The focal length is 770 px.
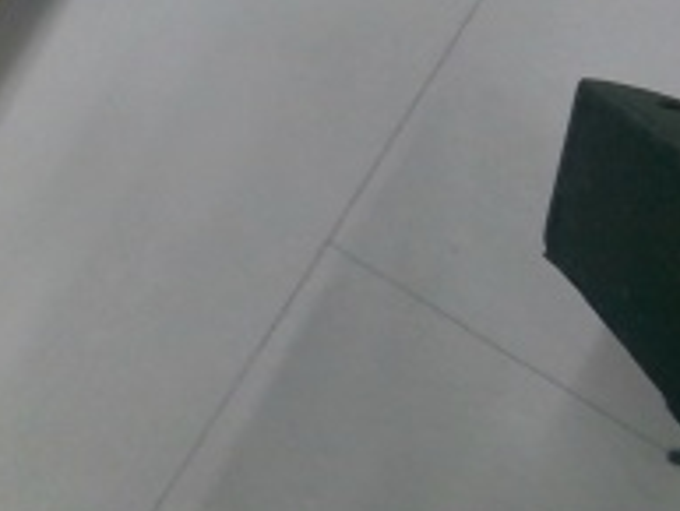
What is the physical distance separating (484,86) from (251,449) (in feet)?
0.263

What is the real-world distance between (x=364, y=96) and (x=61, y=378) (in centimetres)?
8.9

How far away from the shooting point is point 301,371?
14.6cm

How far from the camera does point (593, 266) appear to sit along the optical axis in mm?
99

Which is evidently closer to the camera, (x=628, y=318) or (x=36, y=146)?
(x=628, y=318)

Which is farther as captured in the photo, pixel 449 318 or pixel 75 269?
pixel 75 269

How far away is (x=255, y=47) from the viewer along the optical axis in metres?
0.166

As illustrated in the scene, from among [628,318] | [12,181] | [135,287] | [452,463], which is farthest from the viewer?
[12,181]

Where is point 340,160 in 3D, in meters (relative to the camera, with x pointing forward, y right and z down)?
(0.153, -0.001, -0.019)

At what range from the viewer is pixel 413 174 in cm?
14.7

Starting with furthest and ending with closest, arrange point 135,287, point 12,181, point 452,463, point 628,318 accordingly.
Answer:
point 12,181, point 135,287, point 452,463, point 628,318

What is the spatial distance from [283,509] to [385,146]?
70 mm

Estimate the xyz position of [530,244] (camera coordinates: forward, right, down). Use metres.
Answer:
(0.137, 0.031, -0.002)

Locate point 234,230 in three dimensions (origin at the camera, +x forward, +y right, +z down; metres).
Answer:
(0.158, -0.022, -0.005)

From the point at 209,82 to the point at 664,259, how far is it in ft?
0.358

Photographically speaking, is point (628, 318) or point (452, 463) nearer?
point (628, 318)

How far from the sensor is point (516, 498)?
0.130 metres

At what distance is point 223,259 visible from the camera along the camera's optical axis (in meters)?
0.157

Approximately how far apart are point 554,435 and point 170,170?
9.2cm

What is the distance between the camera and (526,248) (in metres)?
0.138

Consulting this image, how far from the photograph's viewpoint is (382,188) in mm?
149

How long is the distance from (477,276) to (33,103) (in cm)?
12.1

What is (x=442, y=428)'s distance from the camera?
136mm
